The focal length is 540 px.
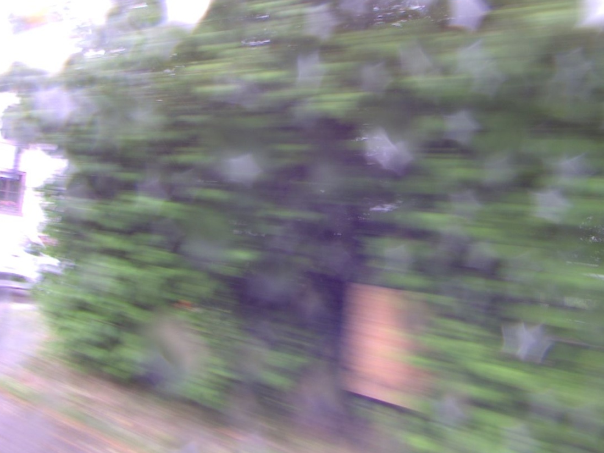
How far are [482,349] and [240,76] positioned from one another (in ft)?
6.65

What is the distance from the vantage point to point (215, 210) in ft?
12.8

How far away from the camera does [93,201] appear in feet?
14.9

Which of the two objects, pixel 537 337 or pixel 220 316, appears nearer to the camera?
pixel 537 337

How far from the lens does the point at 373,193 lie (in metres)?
3.44

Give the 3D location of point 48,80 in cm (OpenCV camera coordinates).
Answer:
(-158, -87, 360)

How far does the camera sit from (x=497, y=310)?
115 inches

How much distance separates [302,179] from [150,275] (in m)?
1.34

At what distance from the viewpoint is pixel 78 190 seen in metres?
4.48

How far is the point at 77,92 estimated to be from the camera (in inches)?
146

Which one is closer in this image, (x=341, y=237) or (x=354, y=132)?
(x=354, y=132)

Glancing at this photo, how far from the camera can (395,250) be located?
3.24m

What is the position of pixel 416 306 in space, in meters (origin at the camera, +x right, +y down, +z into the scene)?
(0.67, 0.45, 3.10)

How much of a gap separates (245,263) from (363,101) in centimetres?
121

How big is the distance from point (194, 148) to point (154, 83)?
51 cm

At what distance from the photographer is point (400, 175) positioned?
11.5ft

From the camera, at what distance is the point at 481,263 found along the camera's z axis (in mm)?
2943

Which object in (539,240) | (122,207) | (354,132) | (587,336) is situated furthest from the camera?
(122,207)

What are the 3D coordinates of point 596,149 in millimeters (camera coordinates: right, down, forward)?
(1497, -375, 2667)

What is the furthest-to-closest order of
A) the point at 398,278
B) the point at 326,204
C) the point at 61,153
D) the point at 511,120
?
1. the point at 61,153
2. the point at 326,204
3. the point at 398,278
4. the point at 511,120

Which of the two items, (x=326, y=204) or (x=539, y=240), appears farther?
(x=326, y=204)

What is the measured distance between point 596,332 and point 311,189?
6.83 ft

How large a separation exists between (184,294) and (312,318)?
1.20 meters
